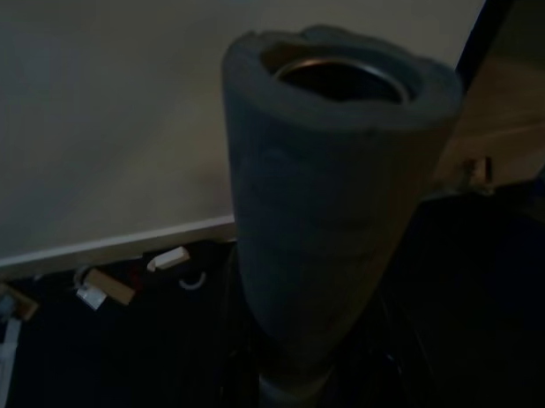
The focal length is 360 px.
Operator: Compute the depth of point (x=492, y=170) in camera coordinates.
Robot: 797 millimeters
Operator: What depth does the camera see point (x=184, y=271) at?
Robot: 731 millimeters
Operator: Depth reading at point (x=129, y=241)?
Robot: 723 millimeters
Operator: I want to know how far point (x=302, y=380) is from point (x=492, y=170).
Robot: 872 millimeters
